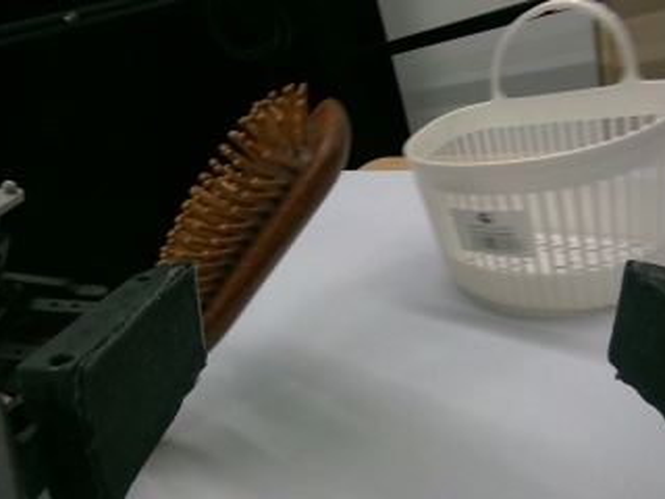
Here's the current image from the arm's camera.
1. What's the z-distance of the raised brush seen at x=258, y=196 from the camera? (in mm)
Looks like 179 mm.
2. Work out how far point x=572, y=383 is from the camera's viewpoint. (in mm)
It's 211 mm away.
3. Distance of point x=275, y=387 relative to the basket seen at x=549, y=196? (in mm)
Just about 199 mm.
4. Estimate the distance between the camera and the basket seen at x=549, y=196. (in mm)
213 mm or so.
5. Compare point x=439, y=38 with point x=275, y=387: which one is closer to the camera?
Closer: point x=275, y=387
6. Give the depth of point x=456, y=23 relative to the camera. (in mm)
I'd say 1142 mm.
